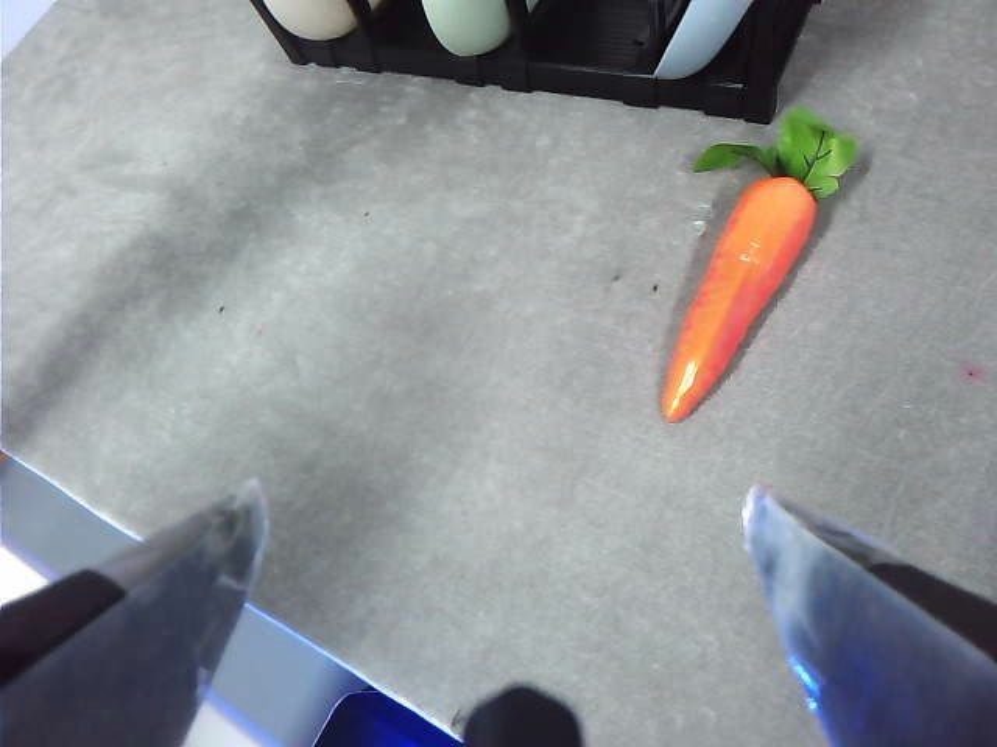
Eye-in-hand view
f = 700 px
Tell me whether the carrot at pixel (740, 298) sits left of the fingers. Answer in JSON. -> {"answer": false}
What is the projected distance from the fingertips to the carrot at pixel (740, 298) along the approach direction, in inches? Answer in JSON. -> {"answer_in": 9.0}
